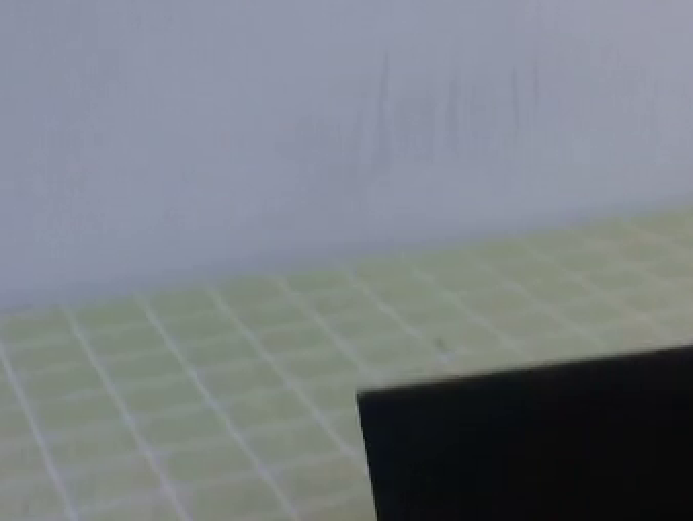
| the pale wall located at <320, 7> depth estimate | 823 mm |
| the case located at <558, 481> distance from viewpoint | 509 mm |
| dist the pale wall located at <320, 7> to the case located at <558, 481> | 420 mm |
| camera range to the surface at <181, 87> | 808 mm |
